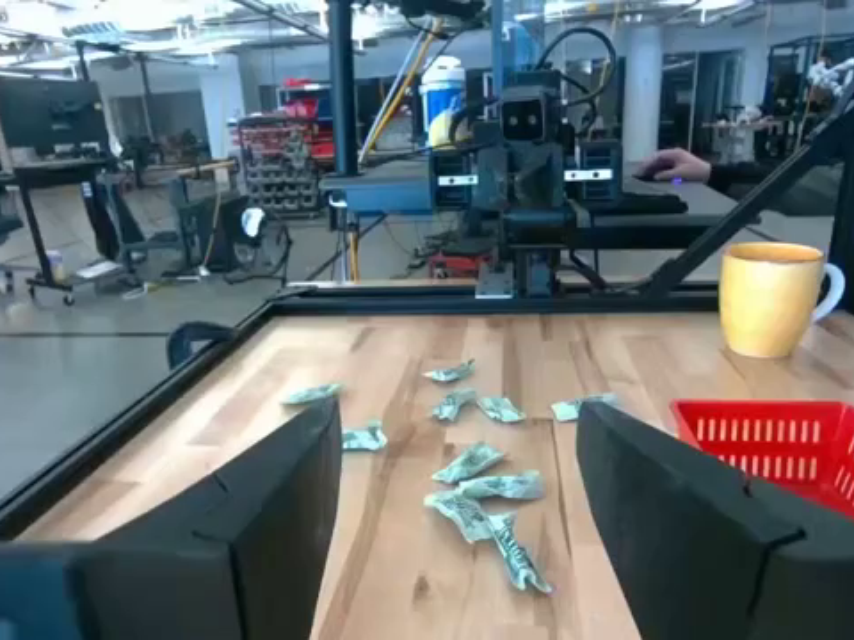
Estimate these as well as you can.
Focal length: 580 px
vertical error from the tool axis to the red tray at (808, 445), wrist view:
down 141 mm
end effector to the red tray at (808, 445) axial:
222 mm
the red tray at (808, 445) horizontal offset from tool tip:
right 245 mm
